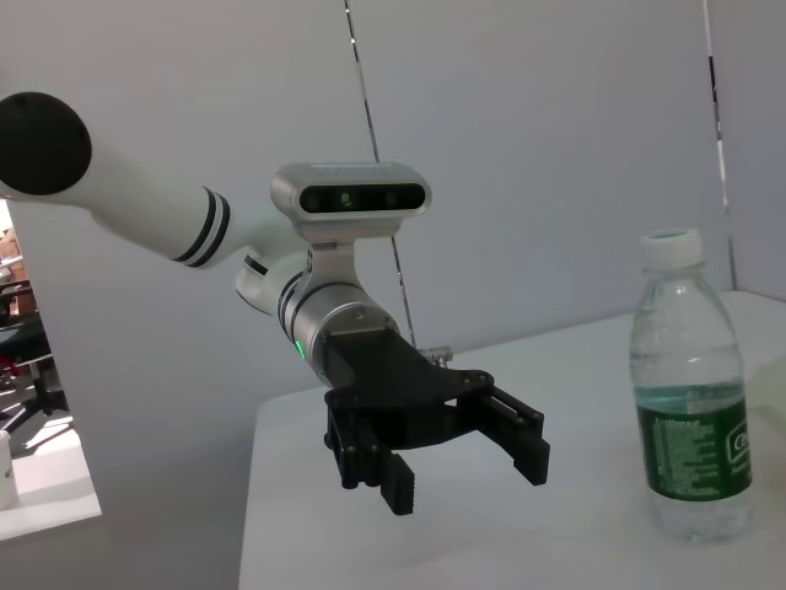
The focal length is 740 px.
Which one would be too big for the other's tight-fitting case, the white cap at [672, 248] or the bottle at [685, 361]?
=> the bottle
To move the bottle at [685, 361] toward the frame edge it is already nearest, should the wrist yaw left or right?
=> left
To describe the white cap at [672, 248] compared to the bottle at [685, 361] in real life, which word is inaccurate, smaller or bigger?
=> bigger
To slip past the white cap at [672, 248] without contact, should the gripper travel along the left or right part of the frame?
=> left
